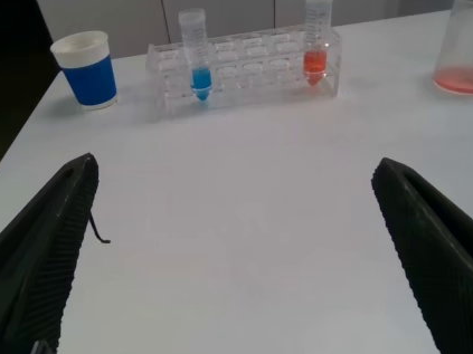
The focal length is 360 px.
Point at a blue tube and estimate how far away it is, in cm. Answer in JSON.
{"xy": [199, 57], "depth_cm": 45.4}
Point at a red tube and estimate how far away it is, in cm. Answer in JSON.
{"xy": [318, 37], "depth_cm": 43.1}
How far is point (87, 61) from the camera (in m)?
0.476
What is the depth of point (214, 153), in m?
0.408
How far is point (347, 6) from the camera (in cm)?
111.8
